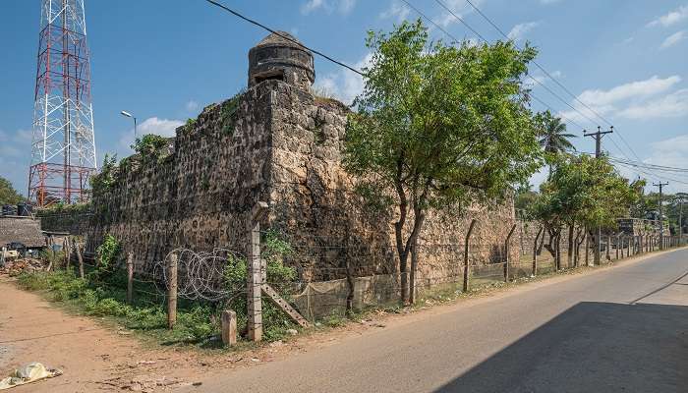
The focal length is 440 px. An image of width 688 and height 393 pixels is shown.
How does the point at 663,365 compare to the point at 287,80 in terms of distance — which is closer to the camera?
the point at 663,365

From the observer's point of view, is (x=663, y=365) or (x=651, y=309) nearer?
(x=663, y=365)

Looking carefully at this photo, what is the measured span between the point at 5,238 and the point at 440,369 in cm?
2386

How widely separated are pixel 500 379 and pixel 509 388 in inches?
12.2

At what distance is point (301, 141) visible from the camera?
10.9 meters

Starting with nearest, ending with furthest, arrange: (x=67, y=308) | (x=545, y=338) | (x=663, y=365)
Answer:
(x=663, y=365) → (x=545, y=338) → (x=67, y=308)

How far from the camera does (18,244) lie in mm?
21688

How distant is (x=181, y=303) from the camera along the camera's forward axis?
37.3ft

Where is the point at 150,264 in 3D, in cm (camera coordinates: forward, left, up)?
(1454, 634, -224)

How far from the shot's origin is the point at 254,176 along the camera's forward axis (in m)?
10.6

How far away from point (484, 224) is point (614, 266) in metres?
10.6

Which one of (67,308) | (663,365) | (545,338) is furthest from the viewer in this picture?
(67,308)

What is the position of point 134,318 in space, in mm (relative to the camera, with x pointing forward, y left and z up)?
(10305, 4883, -2848)

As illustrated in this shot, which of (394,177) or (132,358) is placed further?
(394,177)

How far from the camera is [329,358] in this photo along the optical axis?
21.8ft

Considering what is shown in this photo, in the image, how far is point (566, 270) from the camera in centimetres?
2178

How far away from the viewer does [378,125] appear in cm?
1075

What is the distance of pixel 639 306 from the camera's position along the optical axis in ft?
34.8

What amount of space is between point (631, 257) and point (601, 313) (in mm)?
29230

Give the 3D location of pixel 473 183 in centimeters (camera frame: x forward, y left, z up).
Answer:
(1203, -351, 36)

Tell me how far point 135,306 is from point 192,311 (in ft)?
7.48

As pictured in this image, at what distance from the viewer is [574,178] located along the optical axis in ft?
70.4

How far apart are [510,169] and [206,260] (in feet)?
27.2
